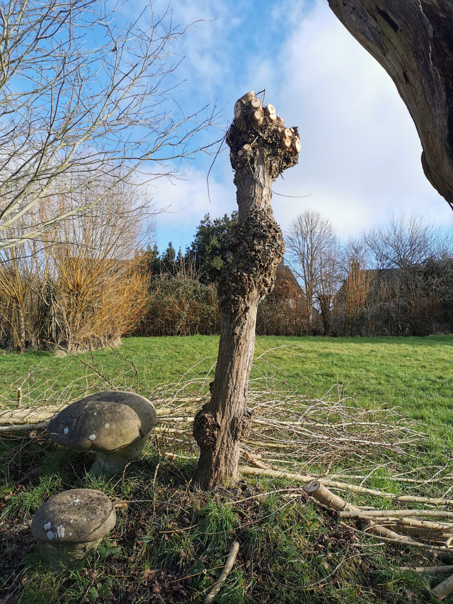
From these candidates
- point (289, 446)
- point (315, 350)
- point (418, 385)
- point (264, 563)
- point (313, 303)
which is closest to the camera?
point (264, 563)

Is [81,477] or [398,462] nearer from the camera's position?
[81,477]

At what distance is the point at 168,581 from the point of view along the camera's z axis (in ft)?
7.85

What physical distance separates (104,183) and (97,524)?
27.0 ft

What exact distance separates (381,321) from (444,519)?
57.8ft

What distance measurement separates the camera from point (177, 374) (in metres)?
8.52

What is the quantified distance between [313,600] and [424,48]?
10.0 ft

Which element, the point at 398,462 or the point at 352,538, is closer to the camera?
the point at 352,538

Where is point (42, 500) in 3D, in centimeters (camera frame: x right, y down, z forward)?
(-166, 180, 329)

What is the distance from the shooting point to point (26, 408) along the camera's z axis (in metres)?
4.41

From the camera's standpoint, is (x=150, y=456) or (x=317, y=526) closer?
(x=317, y=526)

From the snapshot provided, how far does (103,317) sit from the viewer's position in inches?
490

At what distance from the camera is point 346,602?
7.27 ft

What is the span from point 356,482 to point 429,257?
22546mm

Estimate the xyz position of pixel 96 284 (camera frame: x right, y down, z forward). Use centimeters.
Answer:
(-432, -57, 1201)

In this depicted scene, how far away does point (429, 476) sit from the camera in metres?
4.12

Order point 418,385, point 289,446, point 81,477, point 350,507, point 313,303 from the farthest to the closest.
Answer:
point 313,303
point 418,385
point 289,446
point 81,477
point 350,507

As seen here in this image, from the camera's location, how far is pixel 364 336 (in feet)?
61.1

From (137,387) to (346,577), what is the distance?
4.03 m

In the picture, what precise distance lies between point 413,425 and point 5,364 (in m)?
9.80

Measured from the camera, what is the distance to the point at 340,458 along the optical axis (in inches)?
170

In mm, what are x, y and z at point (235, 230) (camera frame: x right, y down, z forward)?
(77, -622, 3139)

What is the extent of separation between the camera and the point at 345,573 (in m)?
2.42
